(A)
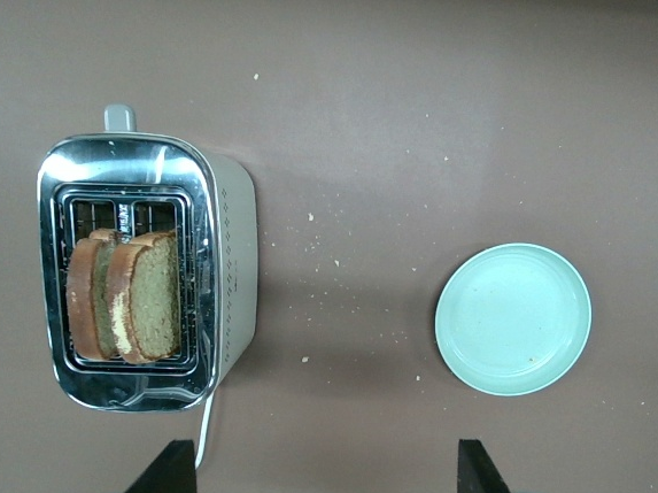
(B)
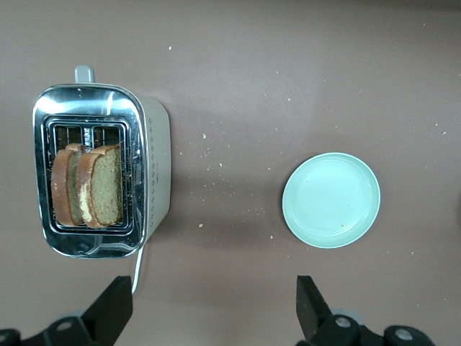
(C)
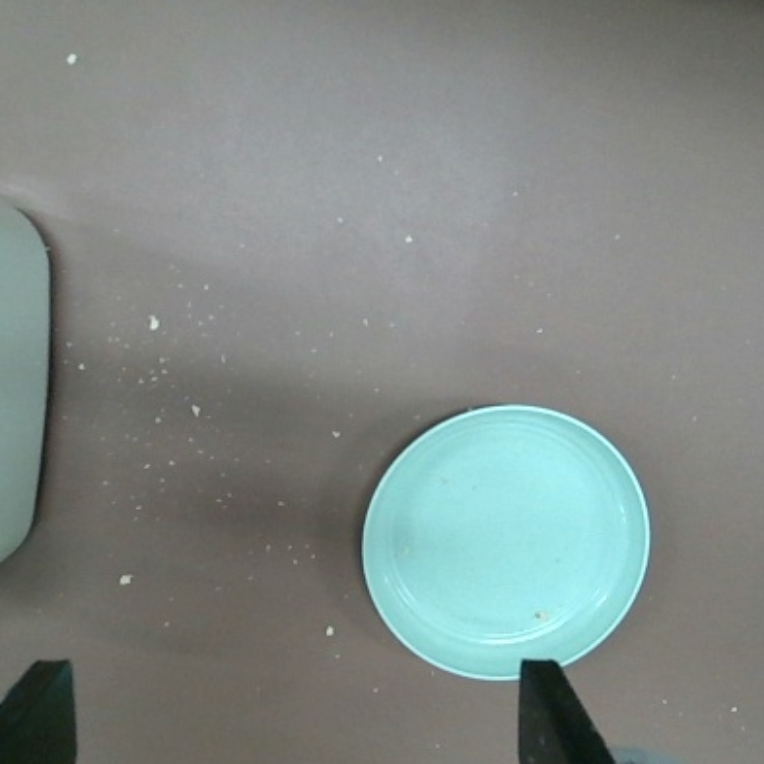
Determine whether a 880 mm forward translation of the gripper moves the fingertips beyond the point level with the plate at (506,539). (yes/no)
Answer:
yes
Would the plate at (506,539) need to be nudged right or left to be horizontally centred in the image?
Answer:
left
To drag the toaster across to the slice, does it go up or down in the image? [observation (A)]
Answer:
down
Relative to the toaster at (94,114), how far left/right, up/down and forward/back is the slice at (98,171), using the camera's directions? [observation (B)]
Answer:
right: 18 mm / down: 75 mm / back: 24 mm
